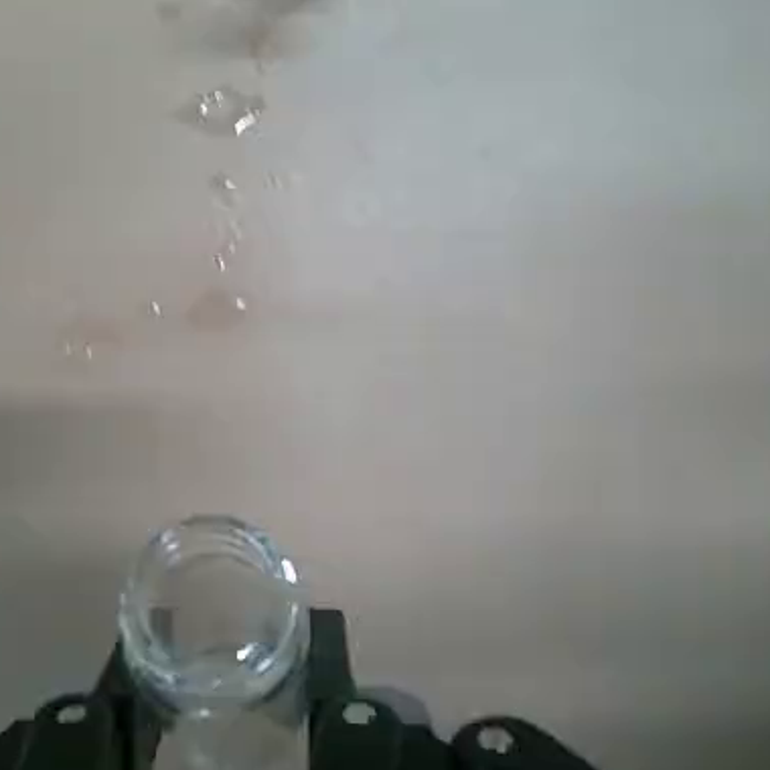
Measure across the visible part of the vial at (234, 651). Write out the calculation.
Physical span ≈ 3.0 cm
Endpoints: (124, 651), (306, 651)
Span in the image = 306 − 124 = 182 px
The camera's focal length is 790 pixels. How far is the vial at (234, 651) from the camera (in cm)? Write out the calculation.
Distance from the camera = focal length × physical span ÷ span in the image = 790 × 3.0 ÷ 182 = 13.0 cm
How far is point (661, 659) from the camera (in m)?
0.257
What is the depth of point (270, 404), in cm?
30.3
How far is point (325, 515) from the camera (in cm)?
28.1
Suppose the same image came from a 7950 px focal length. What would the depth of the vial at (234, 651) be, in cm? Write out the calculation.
Distance from the camera = focal length × physical span ÷ span in the image = 7950 × 3.0 ÷ 182 = 131.0 cm
